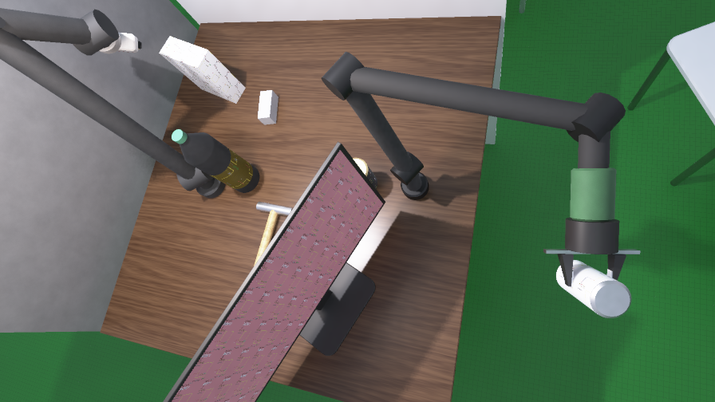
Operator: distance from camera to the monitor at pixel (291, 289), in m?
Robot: 0.83 m
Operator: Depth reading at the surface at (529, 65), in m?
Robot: 2.06 m
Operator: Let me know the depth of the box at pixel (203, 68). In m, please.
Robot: 1.18 m
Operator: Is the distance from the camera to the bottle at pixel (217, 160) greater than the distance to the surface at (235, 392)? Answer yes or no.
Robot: Yes
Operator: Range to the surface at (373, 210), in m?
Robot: 0.99 m
